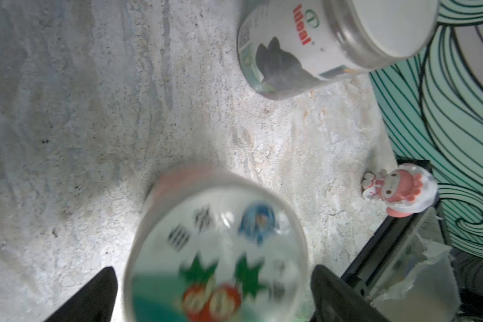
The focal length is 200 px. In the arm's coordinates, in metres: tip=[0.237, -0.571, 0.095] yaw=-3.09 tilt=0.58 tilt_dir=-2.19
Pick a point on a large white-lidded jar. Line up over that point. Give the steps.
Large white-lidded jar: pixel (321, 32)
Where the gripper would land: (178, 222)
Error right in the picture ~ 0.065 m
Error up in the picture ~ 0.118 m
Picture right, in the arm's axes = (cos(yaw), sin(yaw)) = (cos(-3.09), sin(-3.09)) = (-0.999, -0.052)
Picture up, in the arm's axes = (-sin(yaw), cos(yaw)) = (0.052, -0.999)
Move = error right * picture right + error up * picture up = 0.065 * (-0.999, -0.052) + 0.118 * (0.052, -0.999) = (-0.059, -0.121) m
Goal = tip + move = (0.237, -0.571) + (-0.059, -0.121) = (0.178, -0.692) m
Distance to move = sqrt((-0.059)**2 + (-0.121)**2) = 0.135 m
Lined up before moving (within 0.02 m)? 0.135 >= 0.02, so no
